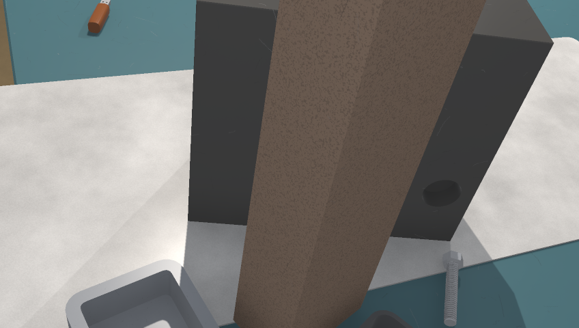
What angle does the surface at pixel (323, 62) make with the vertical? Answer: Roughly 0°.
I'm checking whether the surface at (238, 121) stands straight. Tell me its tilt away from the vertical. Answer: Roughly 0°.
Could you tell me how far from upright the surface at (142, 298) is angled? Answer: Roughly 0°.
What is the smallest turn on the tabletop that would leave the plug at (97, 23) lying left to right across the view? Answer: Roughly 89°.
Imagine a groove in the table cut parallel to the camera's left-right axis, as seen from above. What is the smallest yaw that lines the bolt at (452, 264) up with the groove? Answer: Roughly 76°.
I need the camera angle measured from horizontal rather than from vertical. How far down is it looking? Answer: Roughly 43°.
